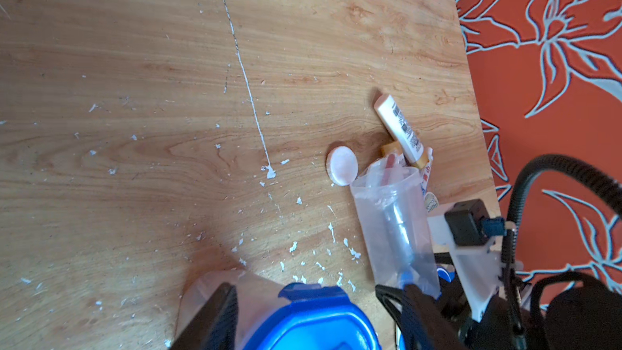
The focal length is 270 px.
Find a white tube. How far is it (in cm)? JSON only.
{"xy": [387, 108], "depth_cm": 37.6}
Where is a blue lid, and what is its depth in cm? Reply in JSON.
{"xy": [313, 349], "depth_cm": 11.7}
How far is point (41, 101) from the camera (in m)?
0.182
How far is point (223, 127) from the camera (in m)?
0.255
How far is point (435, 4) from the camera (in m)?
0.580
